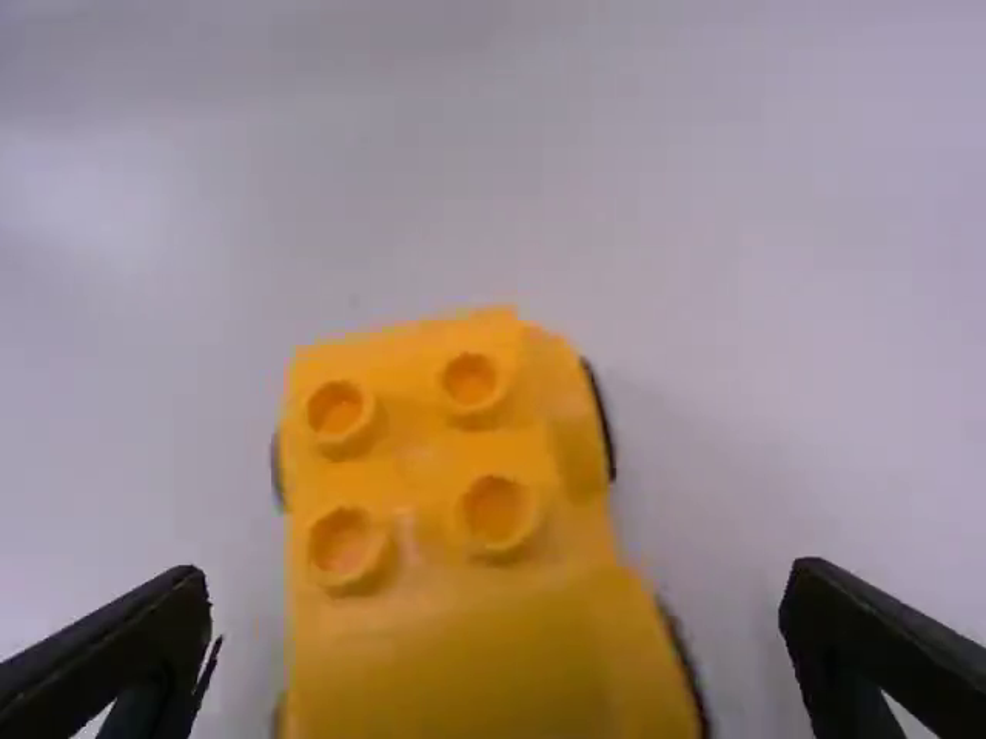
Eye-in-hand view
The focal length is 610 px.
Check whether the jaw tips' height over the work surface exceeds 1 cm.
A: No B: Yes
B

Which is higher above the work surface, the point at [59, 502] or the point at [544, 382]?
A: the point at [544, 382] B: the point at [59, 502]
A

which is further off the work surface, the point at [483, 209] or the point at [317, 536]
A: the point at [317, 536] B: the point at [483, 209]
A

